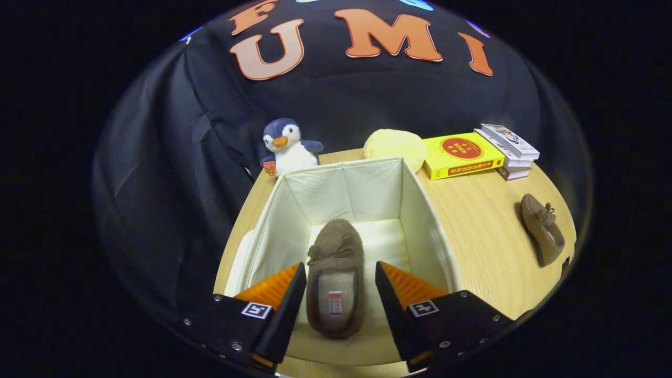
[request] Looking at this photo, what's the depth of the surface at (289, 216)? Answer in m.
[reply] 0.262 m or so.
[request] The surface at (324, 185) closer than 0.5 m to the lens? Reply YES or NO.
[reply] YES.
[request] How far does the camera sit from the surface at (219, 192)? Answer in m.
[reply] Depth: 0.683 m.
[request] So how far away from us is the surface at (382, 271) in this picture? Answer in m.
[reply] The surface at (382, 271) sits about 0.126 m away.
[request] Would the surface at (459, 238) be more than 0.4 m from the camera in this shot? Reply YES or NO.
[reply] NO.
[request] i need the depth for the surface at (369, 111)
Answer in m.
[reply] It's about 0.552 m away.
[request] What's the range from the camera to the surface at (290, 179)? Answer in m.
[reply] Roughly 0.263 m from the viewpoint.
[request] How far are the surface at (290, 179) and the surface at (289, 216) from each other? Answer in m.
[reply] They're about 0.067 m apart.
